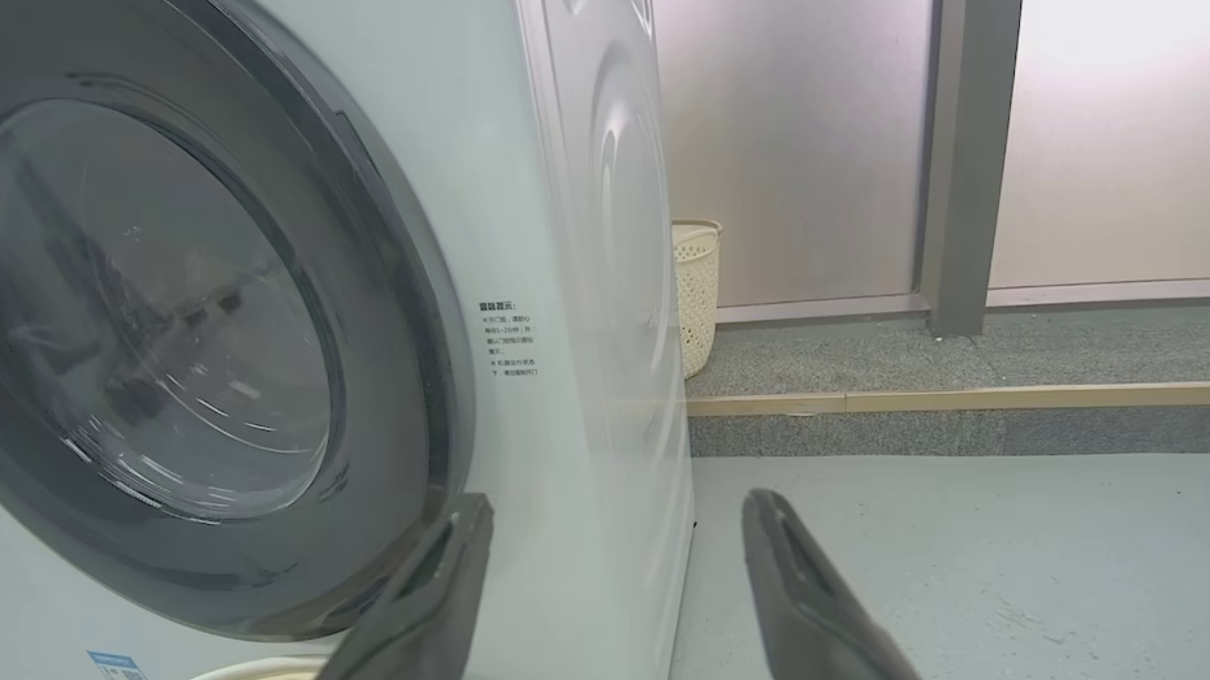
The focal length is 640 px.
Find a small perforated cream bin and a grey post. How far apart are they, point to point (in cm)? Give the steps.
Small perforated cream bin: at (696, 293), depth ≈ 106.6 cm
Grey post: at (964, 146), depth ≈ 105.0 cm
Difference across the image ≈ 50.9 cm
Depth difference = 106.6 − 105.0 = 1.6 cm
Total distance = √(difference across the image² + depth difference²) = √(50.9² + 1.6²) = 50.9 cm
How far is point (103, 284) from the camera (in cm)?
47.3
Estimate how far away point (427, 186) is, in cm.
35.7
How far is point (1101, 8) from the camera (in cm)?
99.8
